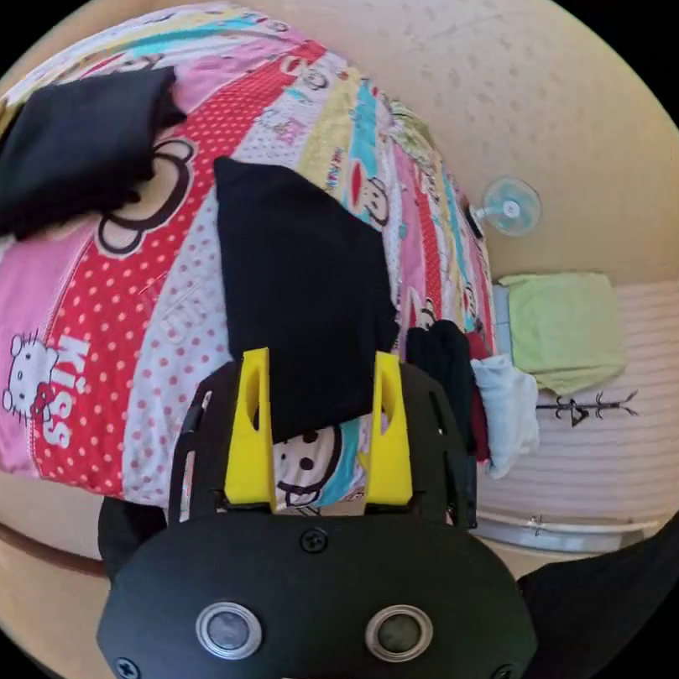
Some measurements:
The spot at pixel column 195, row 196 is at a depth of 247 millimetres.
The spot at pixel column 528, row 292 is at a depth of 1731 millimetres.
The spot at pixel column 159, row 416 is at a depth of 188 millimetres.
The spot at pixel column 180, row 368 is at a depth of 213 millimetres.
